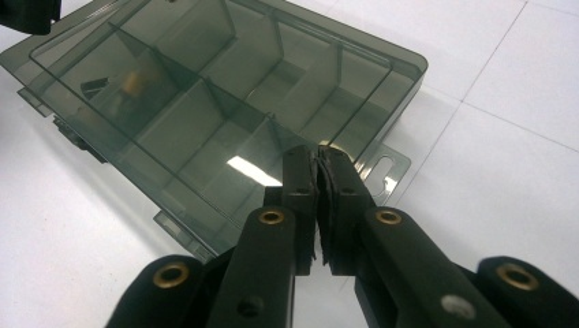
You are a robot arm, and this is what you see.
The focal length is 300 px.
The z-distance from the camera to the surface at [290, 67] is 21 cm.
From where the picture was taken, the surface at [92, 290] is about 16 cm away.
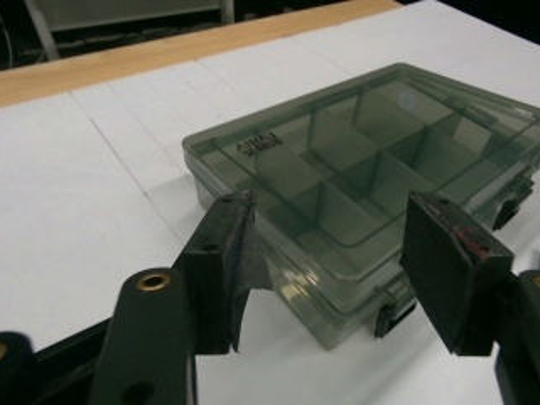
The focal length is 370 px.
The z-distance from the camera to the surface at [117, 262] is 21 cm.
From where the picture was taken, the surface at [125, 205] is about 24 cm away.
